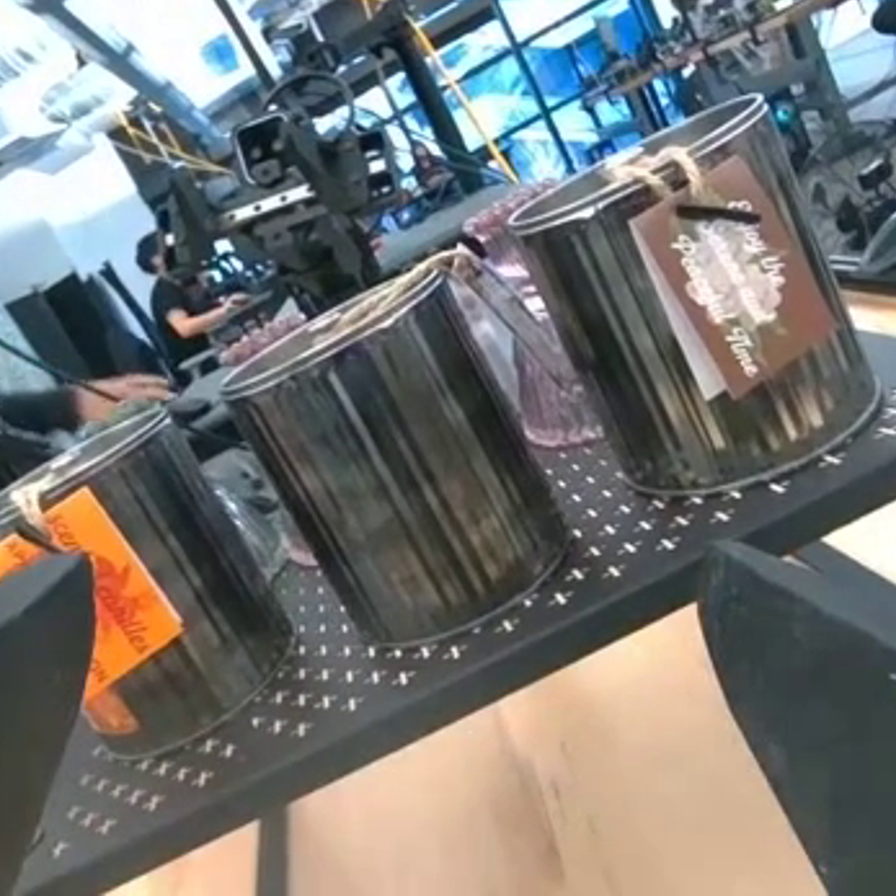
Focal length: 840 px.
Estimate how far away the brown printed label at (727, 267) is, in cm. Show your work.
Actual size ≈ 5.0 cm
Endpoints: (688, 189), (779, 371)
Size in the image = sqrt((779 - 688)^2 + (371 - 189)^2) = 203 px
Depth = focal length * actual size / size in the image = 840 * 5.0 / 203 = 20.7 cm
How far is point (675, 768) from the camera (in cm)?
33.1
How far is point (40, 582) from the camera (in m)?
0.09
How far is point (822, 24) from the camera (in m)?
4.60
